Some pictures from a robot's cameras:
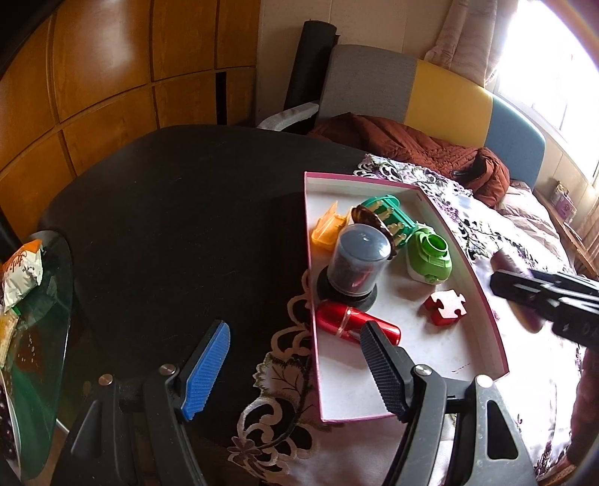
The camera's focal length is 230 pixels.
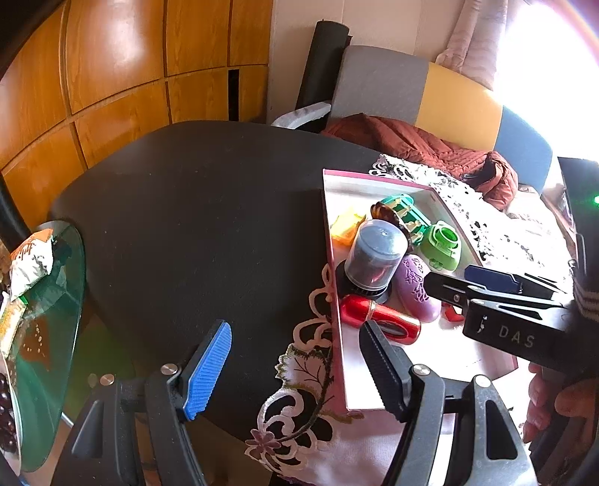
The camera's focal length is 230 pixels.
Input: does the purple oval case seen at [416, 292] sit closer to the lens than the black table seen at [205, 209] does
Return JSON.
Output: {"answer": true}
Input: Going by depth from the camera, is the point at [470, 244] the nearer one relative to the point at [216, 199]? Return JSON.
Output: {"answer": true}
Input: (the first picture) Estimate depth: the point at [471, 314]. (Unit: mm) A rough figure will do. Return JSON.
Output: {"answer_mm": 193}
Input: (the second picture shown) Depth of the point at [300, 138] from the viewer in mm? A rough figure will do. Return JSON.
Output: {"answer_mm": 471}
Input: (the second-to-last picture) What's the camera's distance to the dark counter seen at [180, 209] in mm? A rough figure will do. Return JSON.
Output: {"answer_mm": 286}
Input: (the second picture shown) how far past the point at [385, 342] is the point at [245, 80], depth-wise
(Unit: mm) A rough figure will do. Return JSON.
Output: {"answer_mm": 818}
